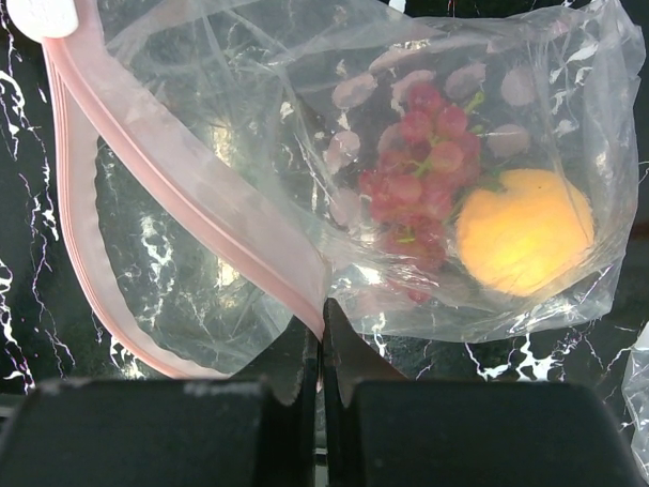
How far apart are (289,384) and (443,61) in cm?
26.9

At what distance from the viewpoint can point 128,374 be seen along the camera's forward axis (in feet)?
1.297

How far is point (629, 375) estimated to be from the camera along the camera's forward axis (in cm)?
31.9

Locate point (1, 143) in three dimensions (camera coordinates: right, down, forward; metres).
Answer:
(-0.255, -0.079, 0.329)

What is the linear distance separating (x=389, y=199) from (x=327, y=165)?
0.173 ft

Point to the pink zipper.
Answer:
(194,194)

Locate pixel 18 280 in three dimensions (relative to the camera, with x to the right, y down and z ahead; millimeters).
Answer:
(-275, 34, 372)

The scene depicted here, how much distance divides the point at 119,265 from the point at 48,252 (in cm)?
6.3

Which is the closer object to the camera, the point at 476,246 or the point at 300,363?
the point at 300,363

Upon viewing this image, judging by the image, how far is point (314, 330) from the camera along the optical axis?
0.109m

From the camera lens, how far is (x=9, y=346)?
40.0cm

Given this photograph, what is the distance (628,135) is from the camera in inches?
10.96

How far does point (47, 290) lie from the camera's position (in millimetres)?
372

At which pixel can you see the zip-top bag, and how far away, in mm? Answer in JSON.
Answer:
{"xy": [535, 86], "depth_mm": 283}

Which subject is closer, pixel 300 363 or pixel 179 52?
pixel 300 363

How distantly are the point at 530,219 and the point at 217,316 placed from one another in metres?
0.274

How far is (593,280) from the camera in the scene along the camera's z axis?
0.315 m

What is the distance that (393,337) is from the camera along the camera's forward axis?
35.0 centimetres

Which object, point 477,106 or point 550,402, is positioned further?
point 477,106
